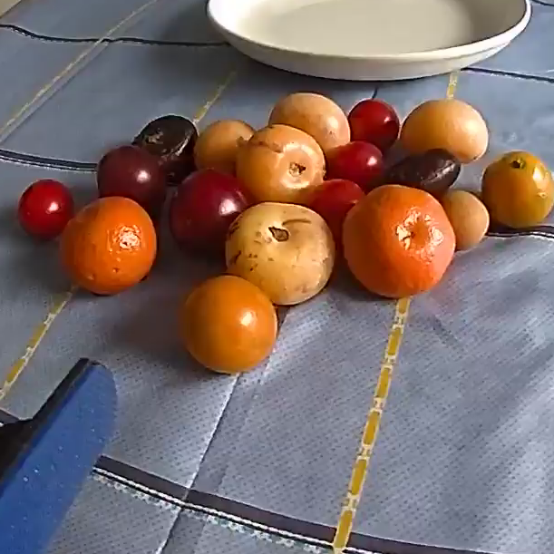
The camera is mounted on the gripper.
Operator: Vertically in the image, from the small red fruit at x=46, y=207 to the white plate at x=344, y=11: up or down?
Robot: up
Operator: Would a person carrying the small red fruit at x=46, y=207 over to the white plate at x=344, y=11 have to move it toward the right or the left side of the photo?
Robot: right
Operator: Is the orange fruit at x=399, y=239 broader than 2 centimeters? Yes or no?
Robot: yes
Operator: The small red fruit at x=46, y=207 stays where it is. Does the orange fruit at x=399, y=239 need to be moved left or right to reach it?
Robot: left
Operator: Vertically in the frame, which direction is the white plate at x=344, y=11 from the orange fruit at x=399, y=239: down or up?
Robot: up
